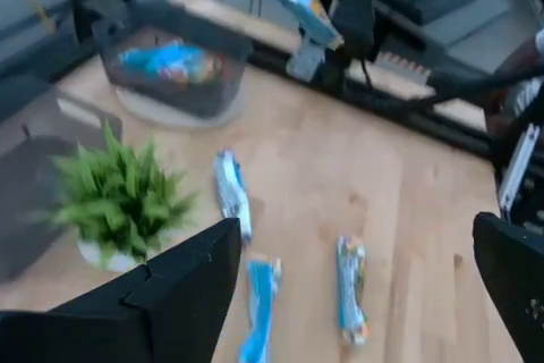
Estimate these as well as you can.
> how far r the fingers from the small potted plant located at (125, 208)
Approximately 259 mm
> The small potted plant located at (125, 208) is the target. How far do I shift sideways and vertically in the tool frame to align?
172 mm to the left, then 83 mm down
